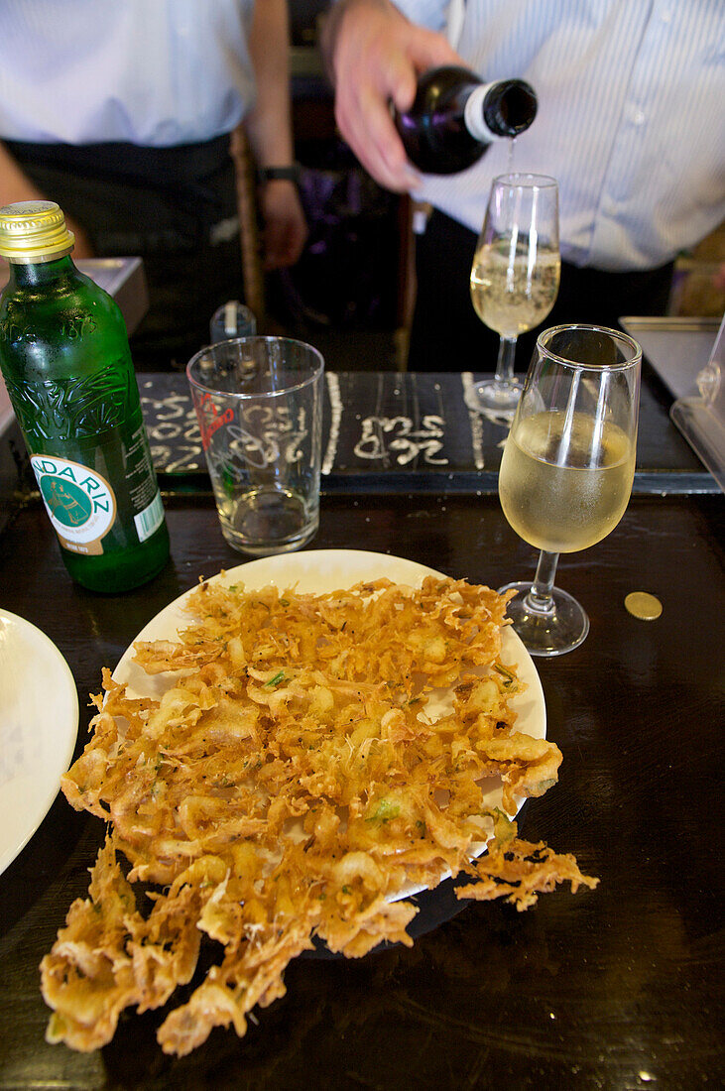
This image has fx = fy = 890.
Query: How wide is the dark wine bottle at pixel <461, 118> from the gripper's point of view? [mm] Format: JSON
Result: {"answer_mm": 73}
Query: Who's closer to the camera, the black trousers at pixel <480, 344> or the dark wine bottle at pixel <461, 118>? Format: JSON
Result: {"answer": "dark wine bottle"}
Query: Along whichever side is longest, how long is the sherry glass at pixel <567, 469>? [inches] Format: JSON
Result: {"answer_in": 6.5}
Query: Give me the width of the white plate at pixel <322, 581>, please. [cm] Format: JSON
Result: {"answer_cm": 20.3}
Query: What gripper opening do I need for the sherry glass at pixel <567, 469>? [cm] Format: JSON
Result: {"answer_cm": 6.5}
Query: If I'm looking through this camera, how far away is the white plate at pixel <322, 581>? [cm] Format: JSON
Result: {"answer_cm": 50.1}
